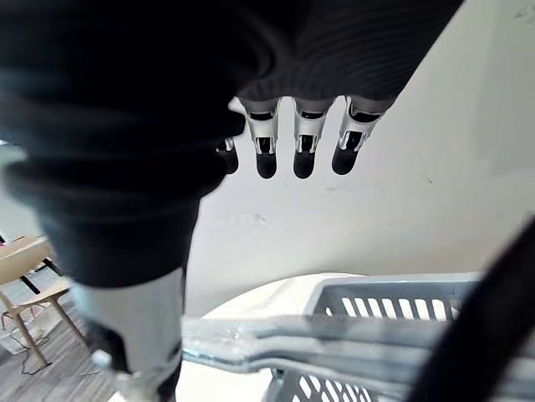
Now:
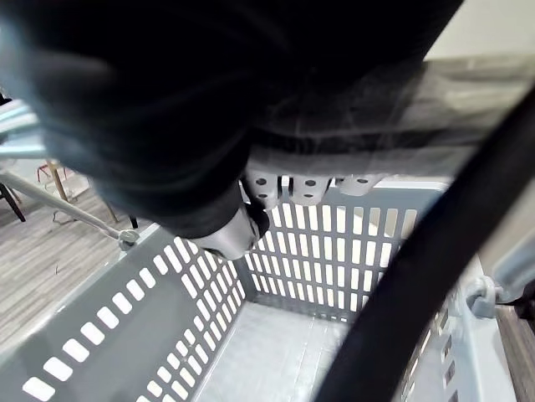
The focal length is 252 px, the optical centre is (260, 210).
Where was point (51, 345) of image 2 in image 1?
out of view
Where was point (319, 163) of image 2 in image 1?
moved
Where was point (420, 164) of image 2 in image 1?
moved
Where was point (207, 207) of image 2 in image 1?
moved
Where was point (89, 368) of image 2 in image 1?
out of view
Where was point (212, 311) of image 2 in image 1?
out of view
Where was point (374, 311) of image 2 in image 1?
on the gripper
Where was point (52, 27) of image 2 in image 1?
on the gripper
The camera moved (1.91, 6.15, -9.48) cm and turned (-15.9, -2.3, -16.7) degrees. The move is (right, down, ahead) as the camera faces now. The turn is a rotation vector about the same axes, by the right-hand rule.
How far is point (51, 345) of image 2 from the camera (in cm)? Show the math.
Match in image 1: out of view, so can't triangulate
Estimated depth ≈ 17.6 cm
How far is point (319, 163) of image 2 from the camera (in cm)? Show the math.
Match in image 1: it moved, so can't triangulate
Estimated depth ≈ 6.6 cm
